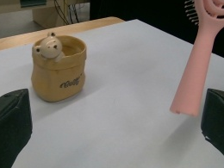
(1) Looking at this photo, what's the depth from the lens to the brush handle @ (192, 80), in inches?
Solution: ~8.4 in
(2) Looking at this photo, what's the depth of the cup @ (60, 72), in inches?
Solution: ~10.0 in
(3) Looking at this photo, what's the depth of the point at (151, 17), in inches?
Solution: ~40.7 in
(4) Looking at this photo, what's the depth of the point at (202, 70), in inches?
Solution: ~8.4 in
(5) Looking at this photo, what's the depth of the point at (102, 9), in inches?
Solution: ~55.5 in
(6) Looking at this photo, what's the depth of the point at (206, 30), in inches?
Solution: ~8.4 in
